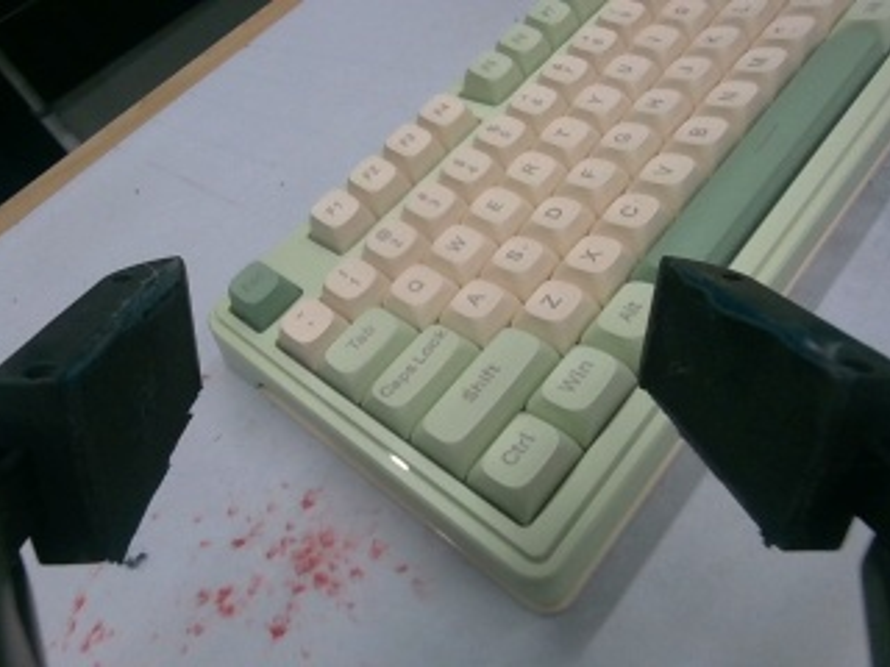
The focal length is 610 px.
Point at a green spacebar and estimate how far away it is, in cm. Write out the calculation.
Pixel: (721, 215)
Opposite edges: (742, 142), (787, 179)
Apparent size = sqrt((787 - 742)^2 + (179 - 142)^2) = 58 px
True size ≈ 1.6 cm
Distance from the camera = focal length * true size / apparent size = 610 * 1.6 / 58 = 16.8 cm
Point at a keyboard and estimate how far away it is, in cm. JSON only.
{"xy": [652, 132], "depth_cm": 18.8}
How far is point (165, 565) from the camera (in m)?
0.185
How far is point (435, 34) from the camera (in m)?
0.346
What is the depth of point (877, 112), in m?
0.175
